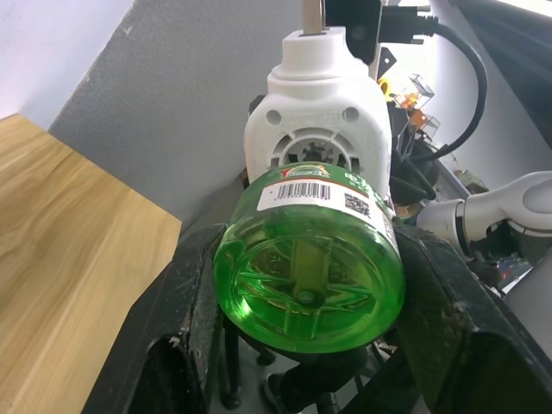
(1) Grasp planning: width of the green bottle? Tell me briefly.
Solution: 4.0 cm wide.
(2) depth of the green bottle
Tell me briefly.
Solution: 7.8 cm from the camera.
